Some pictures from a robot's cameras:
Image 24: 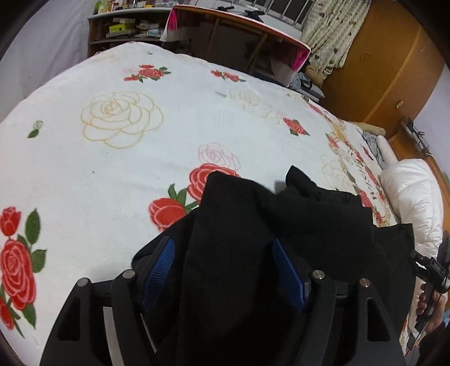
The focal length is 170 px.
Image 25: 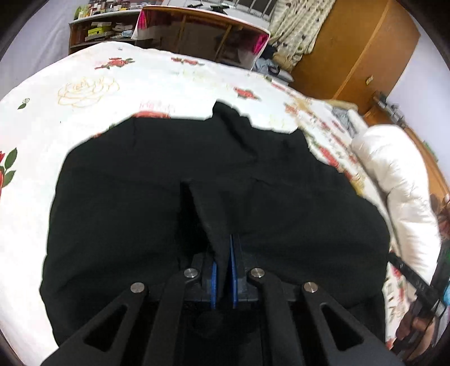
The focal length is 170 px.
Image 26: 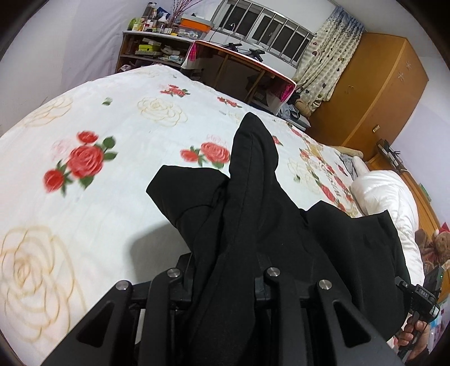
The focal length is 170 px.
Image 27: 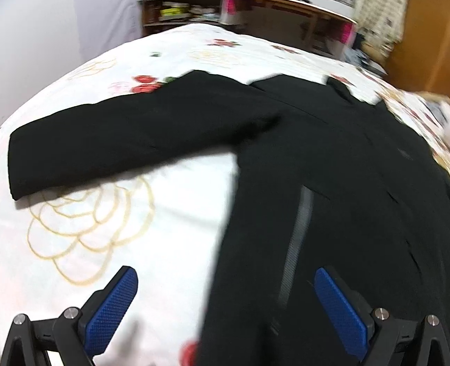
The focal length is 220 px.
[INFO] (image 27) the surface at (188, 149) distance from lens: 27.0 centimetres.
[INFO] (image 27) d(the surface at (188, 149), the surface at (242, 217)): 12.4 centimetres.
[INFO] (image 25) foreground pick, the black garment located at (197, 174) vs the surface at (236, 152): The black garment located at (197, 174).
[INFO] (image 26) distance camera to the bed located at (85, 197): 22.1 centimetres.
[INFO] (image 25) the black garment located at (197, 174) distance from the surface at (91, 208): 11.5 centimetres.
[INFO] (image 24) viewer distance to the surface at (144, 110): 30.5 centimetres.
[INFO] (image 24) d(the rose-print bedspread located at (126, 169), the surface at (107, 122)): 12.8 centimetres.
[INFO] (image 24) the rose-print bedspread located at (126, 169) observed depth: 22.3 centimetres.
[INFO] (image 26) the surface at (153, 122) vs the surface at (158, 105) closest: The surface at (153, 122).
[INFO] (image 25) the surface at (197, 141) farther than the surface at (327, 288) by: 10.0 centimetres.
